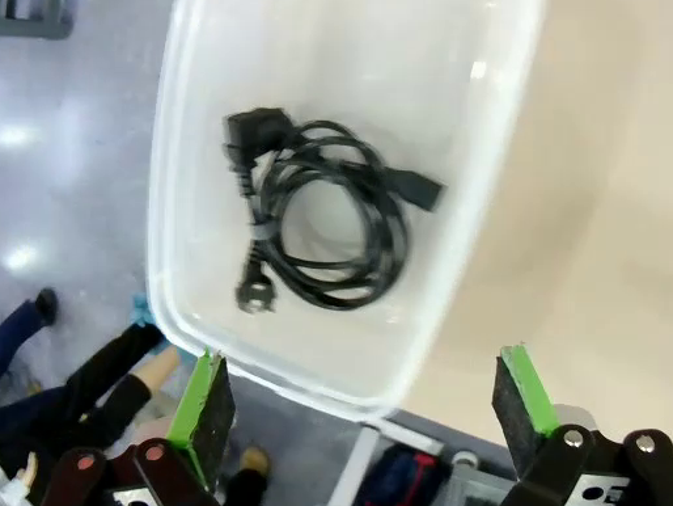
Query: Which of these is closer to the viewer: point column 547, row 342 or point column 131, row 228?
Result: That's point column 547, row 342.
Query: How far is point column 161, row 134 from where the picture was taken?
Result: Somewhere near 1.0 feet.
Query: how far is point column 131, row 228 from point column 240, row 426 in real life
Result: roughly 3.0 feet
